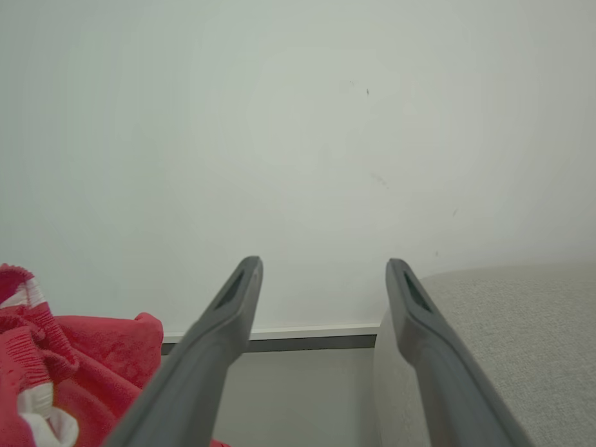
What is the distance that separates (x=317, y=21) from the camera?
555 millimetres

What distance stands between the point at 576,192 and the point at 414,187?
340 millimetres

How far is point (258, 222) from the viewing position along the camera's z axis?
69.1 cm

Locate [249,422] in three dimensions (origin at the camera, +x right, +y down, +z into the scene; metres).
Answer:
(-0.101, 0.403, 0.620)

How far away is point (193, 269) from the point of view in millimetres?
746

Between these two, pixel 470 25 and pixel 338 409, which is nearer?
pixel 470 25

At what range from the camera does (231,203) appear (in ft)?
2.238

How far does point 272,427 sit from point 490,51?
810mm

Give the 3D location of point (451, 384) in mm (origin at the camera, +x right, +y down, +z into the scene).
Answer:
(33, 35, 63)

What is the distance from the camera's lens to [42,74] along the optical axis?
0.630 metres

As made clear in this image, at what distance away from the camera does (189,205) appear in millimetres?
692

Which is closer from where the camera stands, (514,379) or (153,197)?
(514,379)

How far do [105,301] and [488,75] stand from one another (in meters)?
0.964

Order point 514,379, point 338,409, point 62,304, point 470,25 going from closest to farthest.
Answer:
point 514,379 → point 470,25 → point 338,409 → point 62,304

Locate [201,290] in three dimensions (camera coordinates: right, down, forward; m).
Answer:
(-0.227, 0.158, 0.764)

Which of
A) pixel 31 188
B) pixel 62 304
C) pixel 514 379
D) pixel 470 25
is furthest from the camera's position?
pixel 62 304

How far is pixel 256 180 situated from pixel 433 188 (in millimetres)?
360

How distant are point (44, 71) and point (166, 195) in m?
0.304

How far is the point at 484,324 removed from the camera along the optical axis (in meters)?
0.316

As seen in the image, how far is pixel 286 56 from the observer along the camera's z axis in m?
0.579

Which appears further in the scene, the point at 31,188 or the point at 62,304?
the point at 62,304

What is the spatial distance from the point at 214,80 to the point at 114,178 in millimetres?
292

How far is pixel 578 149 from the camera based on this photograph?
0.568m
